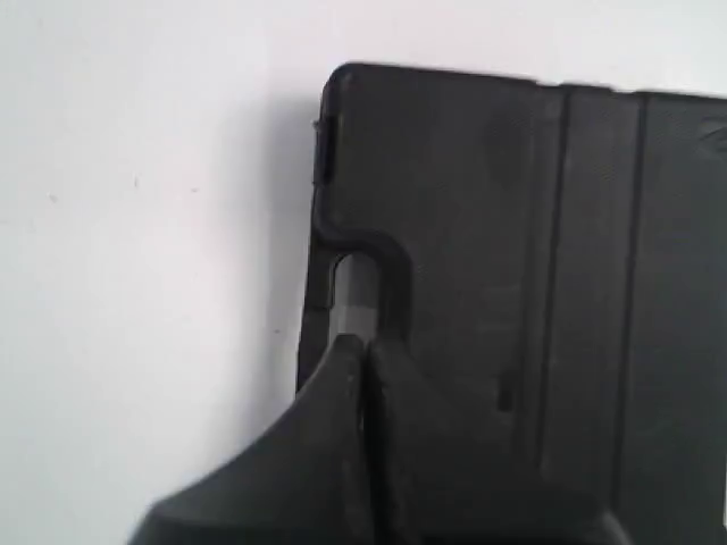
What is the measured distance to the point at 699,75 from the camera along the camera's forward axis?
335 millimetres

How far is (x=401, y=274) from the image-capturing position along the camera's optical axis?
26.2 cm

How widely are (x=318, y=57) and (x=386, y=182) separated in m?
0.10

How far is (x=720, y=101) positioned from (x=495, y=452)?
0.28 meters

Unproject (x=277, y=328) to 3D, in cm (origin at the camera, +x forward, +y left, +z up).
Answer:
(31.3, 4.7, -4.6)

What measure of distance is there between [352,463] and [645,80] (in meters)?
0.34

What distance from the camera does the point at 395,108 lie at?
261 millimetres

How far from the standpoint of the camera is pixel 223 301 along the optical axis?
0.31m

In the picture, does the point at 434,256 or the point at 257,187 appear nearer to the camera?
the point at 434,256

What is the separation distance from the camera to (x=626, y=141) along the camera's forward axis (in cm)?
27.3

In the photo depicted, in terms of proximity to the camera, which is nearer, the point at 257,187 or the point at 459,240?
the point at 459,240

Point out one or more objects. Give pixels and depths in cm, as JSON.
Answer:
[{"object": "case", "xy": [511, 227], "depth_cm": 26.7}]

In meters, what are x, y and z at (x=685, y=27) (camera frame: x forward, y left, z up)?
(0.333, -0.191, 0.130)

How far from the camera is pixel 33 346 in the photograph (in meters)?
0.30

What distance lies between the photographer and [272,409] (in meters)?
0.31

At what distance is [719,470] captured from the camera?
273 millimetres

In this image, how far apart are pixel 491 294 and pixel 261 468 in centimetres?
21.2
